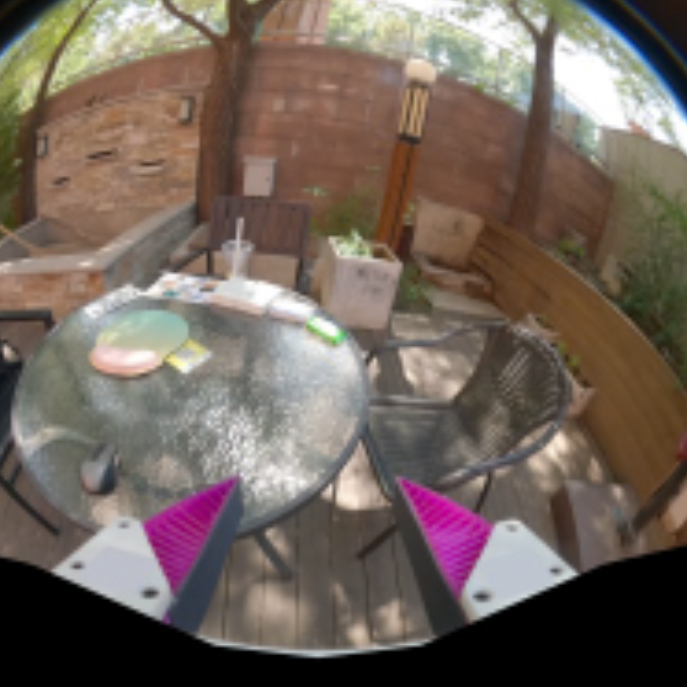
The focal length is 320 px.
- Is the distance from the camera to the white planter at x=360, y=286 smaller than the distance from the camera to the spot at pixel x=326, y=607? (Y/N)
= N
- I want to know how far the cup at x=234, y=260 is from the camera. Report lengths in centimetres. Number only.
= 85.5
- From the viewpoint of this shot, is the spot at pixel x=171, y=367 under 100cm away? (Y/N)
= Y
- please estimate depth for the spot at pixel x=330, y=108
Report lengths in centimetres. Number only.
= 280.0
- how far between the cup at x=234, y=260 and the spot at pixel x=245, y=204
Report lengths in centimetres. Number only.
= 70.2
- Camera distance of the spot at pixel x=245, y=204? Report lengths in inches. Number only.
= 54.8
